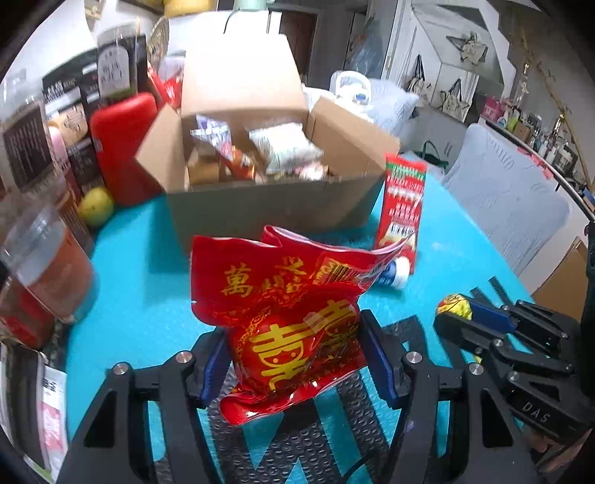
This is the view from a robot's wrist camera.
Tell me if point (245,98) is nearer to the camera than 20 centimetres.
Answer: No
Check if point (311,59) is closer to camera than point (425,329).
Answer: No
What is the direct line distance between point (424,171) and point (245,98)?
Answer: 30.8 centimetres
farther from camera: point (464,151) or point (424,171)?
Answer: Point (464,151)
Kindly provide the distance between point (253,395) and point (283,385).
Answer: 1.6 centimetres
